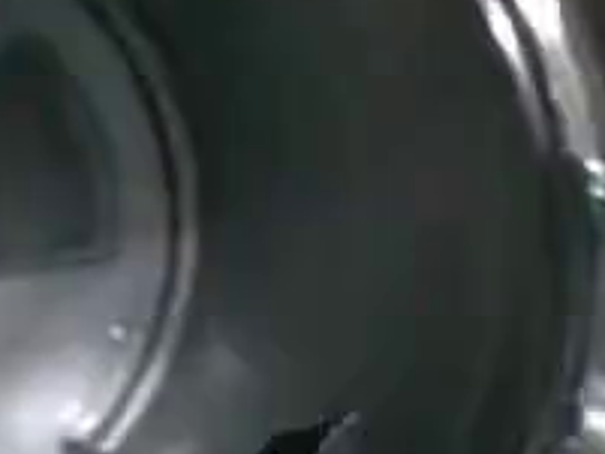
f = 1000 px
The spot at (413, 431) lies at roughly 60.9 centimetres from the camera.
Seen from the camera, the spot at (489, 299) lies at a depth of 59.0 centimetres.
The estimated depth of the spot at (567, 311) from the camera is 56.5 centimetres.
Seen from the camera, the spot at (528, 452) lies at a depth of 57.9 centimetres.
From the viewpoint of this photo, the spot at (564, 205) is 55.9 centimetres away.
